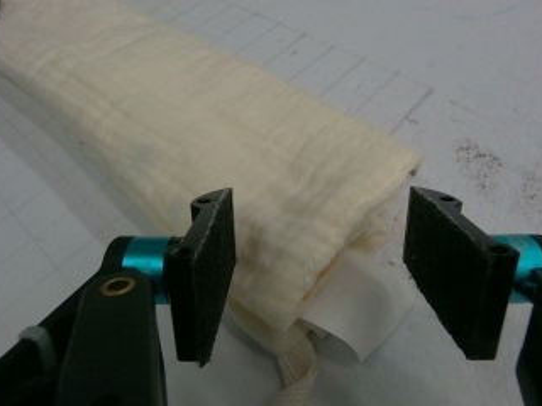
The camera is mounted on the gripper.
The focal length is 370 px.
**Question:** Tell me how far into the scene pixel column 183, row 175 sits, measured from the camera. Reply in plain English.
**Answer:** Its depth is about 13.0 cm.

**Question:** Which of the two, pixel column 498, row 87 or pixel column 502, row 193, is further from the camera? Reply in plain English.
**Answer:** My answer is pixel column 498, row 87.

**Question:** How far from the camera would you say the cloth at column 204, row 144 is? Reply in plain English.
**Answer:** Estimated at 13.7 cm.

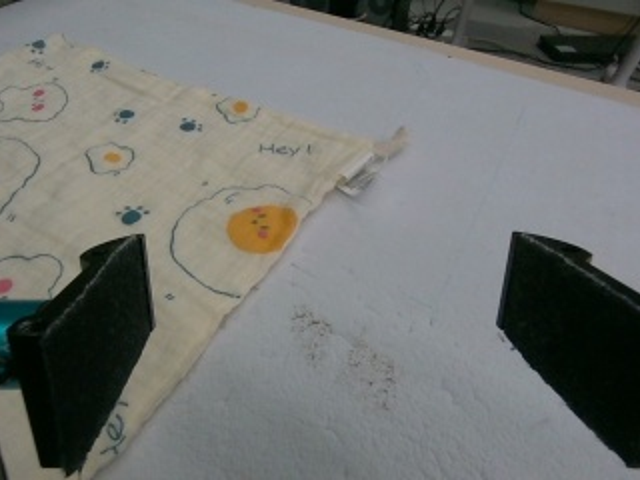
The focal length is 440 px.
**Question:** Tell me how far into the scene the small white label at column 357, row 173 sits, measured from the camera. Reply in plain English.
**Answer:** Its depth is about 25.5 cm.

**Question:** Which of the two, pixel column 563, row 57 or pixel column 233, row 279, is further from the camera? Reply in plain English.
**Answer:** My answer is pixel column 563, row 57.

**Question:** How far from the camera would you say pixel column 473, row 303 is? Reply in plain English.
**Answer:** Estimated at 19.8 cm.

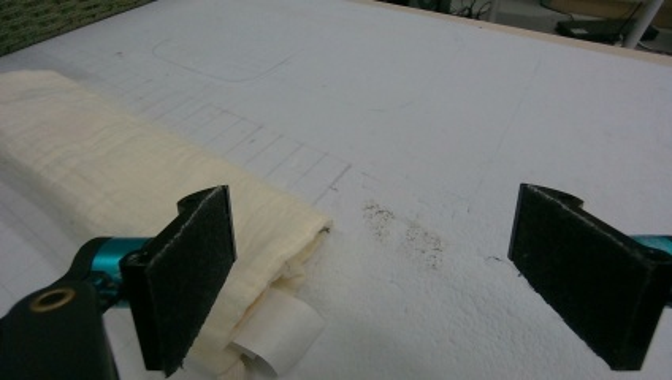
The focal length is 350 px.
**Question:** Tell me how far into the scene pixel column 271, row 176 sits, measured from the camera. Reply in plain English.
**Answer:** Its depth is about 21.7 cm.

**Question:** Which of the two, pixel column 439, row 97 or pixel column 354, row 254, is further from the camera? Reply in plain English.
**Answer:** My answer is pixel column 439, row 97.

**Question:** How far from the camera would you say the white tag at column 278, row 333 is? Reply in plain English.
**Answer:** Estimated at 14.7 cm.

